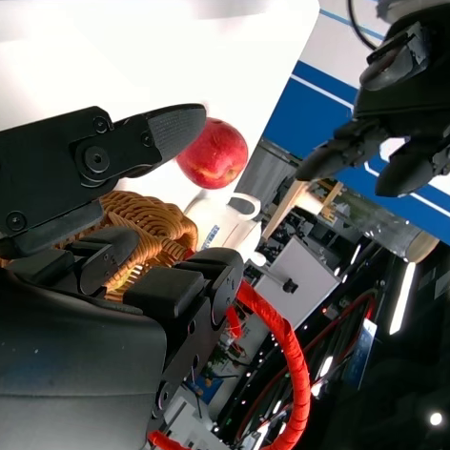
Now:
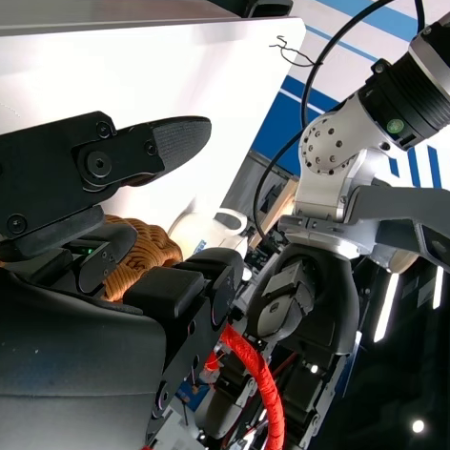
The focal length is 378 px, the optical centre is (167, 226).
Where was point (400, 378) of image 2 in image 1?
[417, 371]
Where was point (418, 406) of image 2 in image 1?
[436, 398]
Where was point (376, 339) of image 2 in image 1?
[391, 332]
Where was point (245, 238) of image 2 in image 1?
[259, 224]
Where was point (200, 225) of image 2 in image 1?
[213, 210]
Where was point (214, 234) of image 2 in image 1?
[228, 219]
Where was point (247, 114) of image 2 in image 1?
[260, 96]
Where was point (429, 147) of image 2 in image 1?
hidden
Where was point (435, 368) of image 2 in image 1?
out of view
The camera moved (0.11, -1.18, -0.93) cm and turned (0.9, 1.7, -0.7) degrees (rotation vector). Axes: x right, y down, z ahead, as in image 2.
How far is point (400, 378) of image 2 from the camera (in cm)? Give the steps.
Same point in image 1: (417, 371)
Lens distortion: small
With the camera's turn undone = (417, 371) rotated by (-0.9, -1.7, 0.7) degrees = (401, 378)
Shift in x = 401 - 400 = 1 px, too small to triangulate
Depth ≈ 376.2 cm
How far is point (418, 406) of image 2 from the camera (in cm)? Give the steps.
Same point in image 1: (436, 398)
Lens distortion: too large to triangulate
Depth ≈ 335.5 cm
